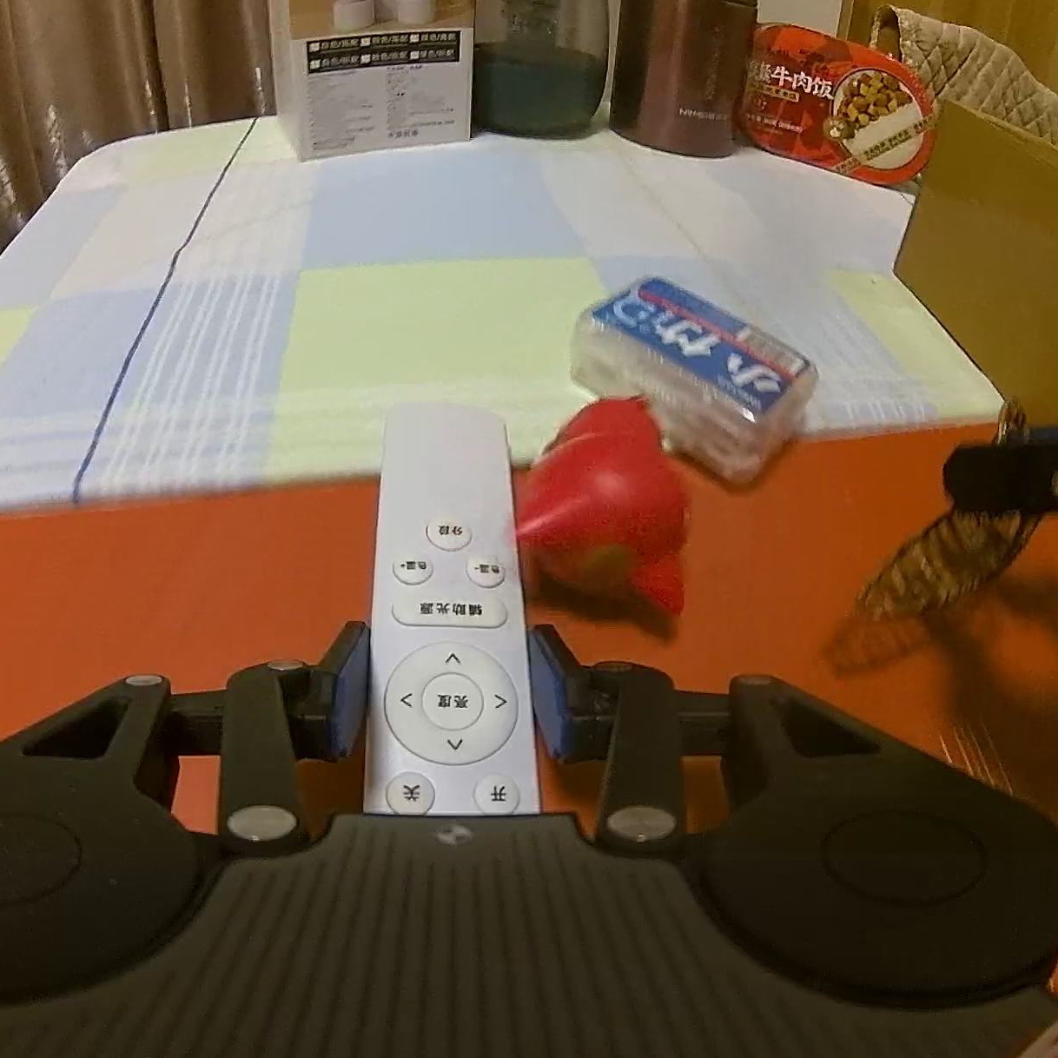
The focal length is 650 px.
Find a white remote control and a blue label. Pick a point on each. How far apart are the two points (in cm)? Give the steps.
White remote control: at (448, 644), depth: about 14.5 cm
Blue label: at (723, 350), depth: about 21.6 cm
Gap in the image plane: about 12.9 cm
Depth gap = 21.6 - 14.5 = 7.1 cm
Straight-line distance = sqrt(gap in the image plane^2 + depth gap^2) = sqrt(12.9^2 + 7.1^2) = 14.7 cm
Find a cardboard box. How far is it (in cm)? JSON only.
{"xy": [371, 16], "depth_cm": 35.2}
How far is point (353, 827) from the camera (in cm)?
6.0
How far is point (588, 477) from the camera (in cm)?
16.2
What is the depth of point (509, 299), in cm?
28.9
